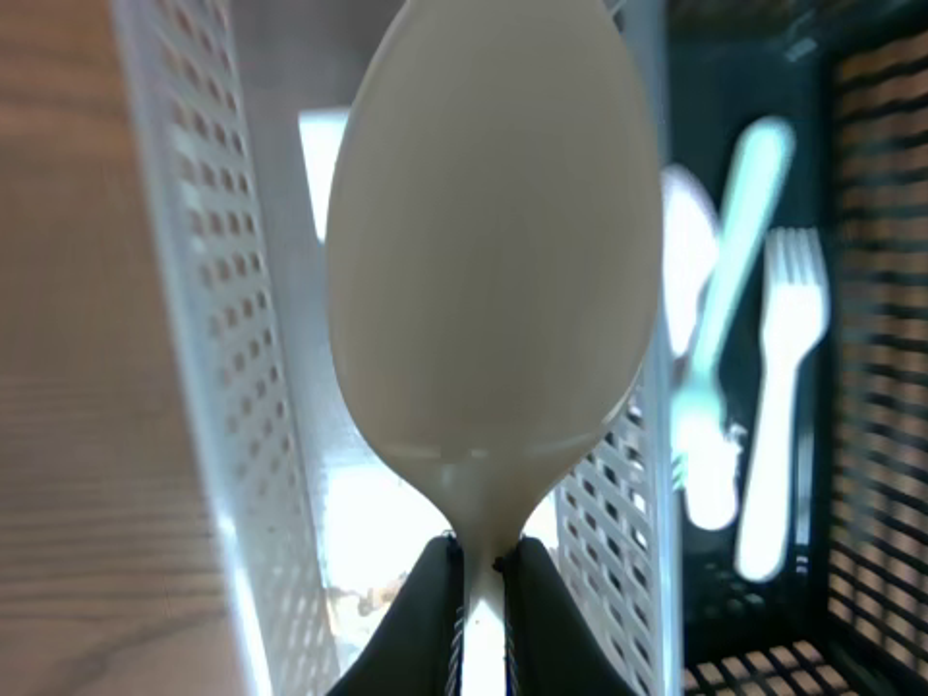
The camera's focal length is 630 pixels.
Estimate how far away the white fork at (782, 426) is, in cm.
28.6
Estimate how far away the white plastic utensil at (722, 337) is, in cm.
26.5
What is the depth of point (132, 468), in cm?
24.1
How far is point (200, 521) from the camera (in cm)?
24.9
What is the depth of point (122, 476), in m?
0.241
